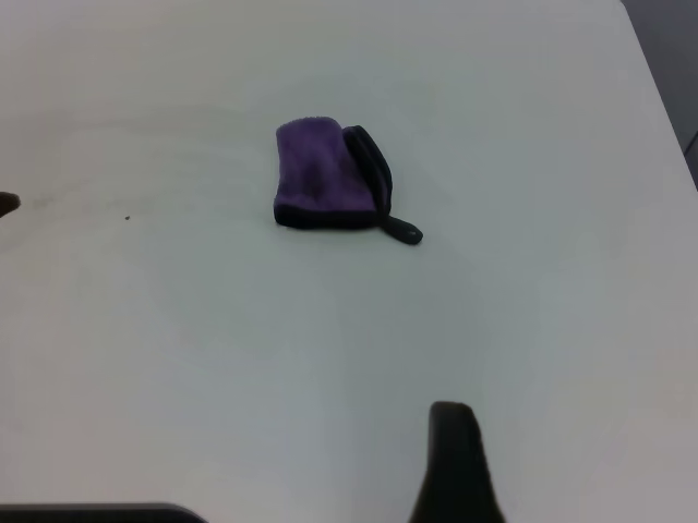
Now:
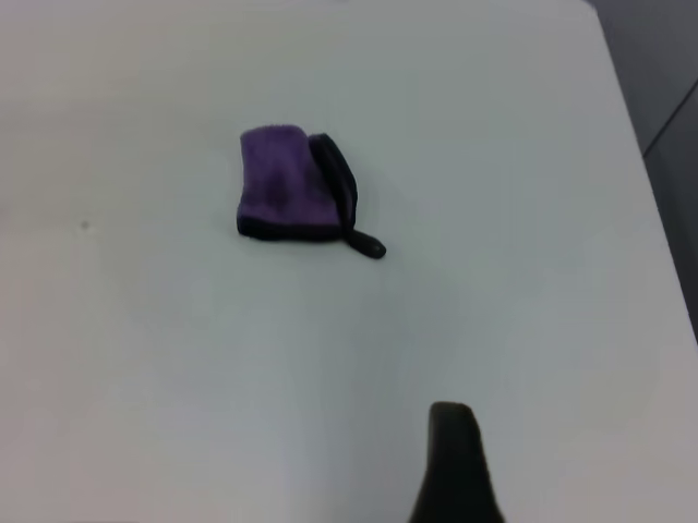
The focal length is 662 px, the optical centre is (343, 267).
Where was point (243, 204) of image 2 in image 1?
[280, 195]
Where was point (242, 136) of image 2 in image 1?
[278, 131]
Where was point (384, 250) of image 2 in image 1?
[420, 235]
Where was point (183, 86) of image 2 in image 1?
[222, 90]
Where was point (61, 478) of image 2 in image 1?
[99, 455]
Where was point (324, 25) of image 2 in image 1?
[357, 33]
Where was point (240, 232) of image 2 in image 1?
[277, 222]
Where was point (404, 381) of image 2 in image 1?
[443, 362]
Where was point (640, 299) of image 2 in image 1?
[685, 282]
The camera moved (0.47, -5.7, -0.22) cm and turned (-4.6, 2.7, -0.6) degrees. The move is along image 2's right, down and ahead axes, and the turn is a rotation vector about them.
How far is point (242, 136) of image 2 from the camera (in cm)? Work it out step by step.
Same point in image 1: (278, 131)
Lens distortion: small
Corrected for the turn = (278, 131) rotated by (4.6, -2.7, 0.6) degrees = (246, 73)
Disparity in y = 73 − 136 = -63 px
Pixels from centre = 73 − 267 = -194 px
Depth = (focal length × move down − pixels from centre × move ahead) / disparity = (662 × (-5.7) − (-194) × (-0.22)) / (-63) = (-3773.4 − 42.68) / (-63) = -3816.08 / (-63) = 60.6 cm
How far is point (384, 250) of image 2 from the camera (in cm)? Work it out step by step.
Same point in image 1: (420, 235)
Lens distortion: small
Corrected for the turn = (420, 235) rotated by (4.6, -2.7, 0.6) degrees = (390, 182)
Disparity in y = 182 − 250 = -68 px
Pixels from centre = 182 − 267 = -85 px
Depth = (focal length × move down − pixels from centre × move ahead) / disparity = (662 × (-5.7) − (-85) × (-0.22)) / (-68) = (-3773.4 − 18.7) / (-68) = -3792.1 / (-68) = 55.8 cm
